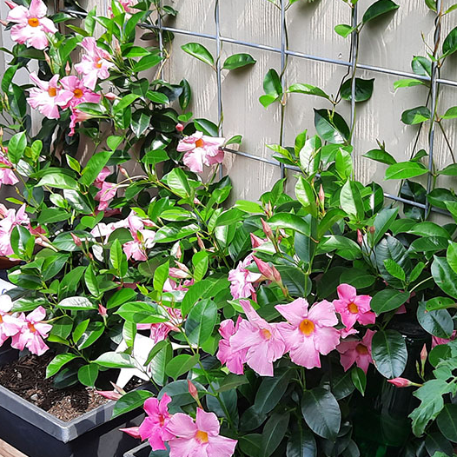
To grasp the pink flower located at (309, 331), what opening width is needed? I need it in meters. A rough figure will do.

Approx. 0.1 meters

Is the pink mandevilla flower located at (259, 341)'s width bigger than 0.1 meters? (yes/no)

No

Next: overall length of the pink mandevilla flower located at (259, 341). I need it in meters. A rough figure will do.

Approx. 0.1 meters

Straight-line distance, the pink mandevilla flower located at (259, 341) to the green glass bottle located at (387, 413)? I need it in meters. A rough figure will do.

Approx. 0.3 meters

